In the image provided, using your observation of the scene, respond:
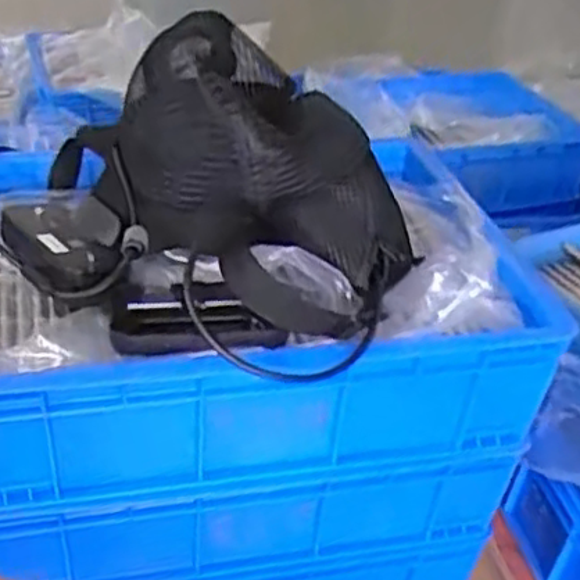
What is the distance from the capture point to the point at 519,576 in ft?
2.38

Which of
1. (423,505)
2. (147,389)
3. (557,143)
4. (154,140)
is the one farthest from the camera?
(557,143)

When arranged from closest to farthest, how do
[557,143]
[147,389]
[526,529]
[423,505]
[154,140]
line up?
1. [147,389]
2. [154,140]
3. [423,505]
4. [526,529]
5. [557,143]

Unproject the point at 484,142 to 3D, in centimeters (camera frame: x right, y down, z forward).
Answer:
(30.7, -22.9, 132.9)

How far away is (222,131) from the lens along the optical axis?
0.49 metres

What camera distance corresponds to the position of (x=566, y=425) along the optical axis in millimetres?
622

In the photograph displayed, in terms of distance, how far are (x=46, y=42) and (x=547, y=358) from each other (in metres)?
1.16

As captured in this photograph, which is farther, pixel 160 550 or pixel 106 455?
pixel 160 550

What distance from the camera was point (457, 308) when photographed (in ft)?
1.63

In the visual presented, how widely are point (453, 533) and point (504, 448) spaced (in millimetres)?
95

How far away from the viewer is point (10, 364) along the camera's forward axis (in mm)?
442

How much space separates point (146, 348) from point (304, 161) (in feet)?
0.50

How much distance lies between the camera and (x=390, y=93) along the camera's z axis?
1403 mm

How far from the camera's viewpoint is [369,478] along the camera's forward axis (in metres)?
0.56

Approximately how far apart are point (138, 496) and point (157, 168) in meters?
0.21

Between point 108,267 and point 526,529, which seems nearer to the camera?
point 108,267

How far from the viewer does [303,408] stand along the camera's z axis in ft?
1.65

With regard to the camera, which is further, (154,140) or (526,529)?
(526,529)

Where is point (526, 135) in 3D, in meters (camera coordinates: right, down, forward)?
(0.374, -0.240, 1.336)

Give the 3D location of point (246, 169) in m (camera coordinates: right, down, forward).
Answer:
(-0.027, -0.072, 0.505)

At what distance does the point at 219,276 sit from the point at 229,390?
74 mm

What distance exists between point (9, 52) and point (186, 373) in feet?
4.05

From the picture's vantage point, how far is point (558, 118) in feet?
4.40
